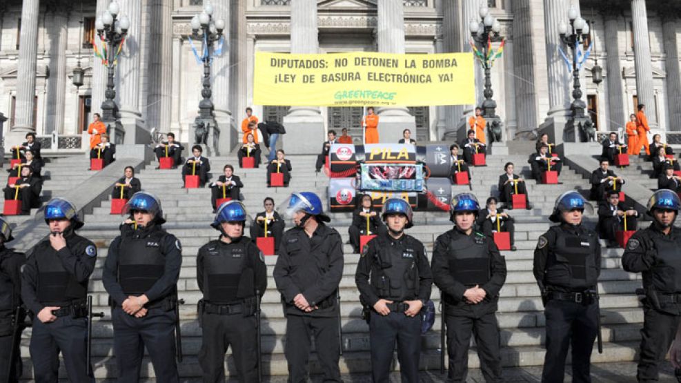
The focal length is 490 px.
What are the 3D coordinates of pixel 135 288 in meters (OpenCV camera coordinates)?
(-1.82, 0.87, 4.40)

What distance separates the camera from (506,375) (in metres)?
5.59

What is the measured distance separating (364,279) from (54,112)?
3085cm

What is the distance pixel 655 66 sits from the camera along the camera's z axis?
30703 millimetres

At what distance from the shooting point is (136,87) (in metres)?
19.6

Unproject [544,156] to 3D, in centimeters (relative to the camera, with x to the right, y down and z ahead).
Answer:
(580, -98, 1404)

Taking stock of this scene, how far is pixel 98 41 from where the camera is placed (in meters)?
22.7

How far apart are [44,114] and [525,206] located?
2859 cm

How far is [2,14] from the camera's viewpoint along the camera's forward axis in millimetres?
30422

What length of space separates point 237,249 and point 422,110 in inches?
917

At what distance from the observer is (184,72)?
25.6m

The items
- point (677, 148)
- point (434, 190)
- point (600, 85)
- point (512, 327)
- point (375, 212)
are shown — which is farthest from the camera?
point (600, 85)

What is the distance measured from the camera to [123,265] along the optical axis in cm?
444

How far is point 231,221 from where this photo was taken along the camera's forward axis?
4.54 meters

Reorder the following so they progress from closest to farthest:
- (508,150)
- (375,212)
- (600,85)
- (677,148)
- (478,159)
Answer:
1. (375,212)
2. (478,159)
3. (508,150)
4. (677,148)
5. (600,85)

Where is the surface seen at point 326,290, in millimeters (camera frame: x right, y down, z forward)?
(-134, 921, 4586)

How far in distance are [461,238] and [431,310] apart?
0.92m

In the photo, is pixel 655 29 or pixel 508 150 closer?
pixel 508 150

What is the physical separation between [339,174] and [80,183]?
24.9ft

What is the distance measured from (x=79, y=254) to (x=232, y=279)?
4.79 ft

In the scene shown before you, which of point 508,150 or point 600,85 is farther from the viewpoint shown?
point 600,85

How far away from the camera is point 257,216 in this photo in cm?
961

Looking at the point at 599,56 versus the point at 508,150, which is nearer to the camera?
the point at 508,150
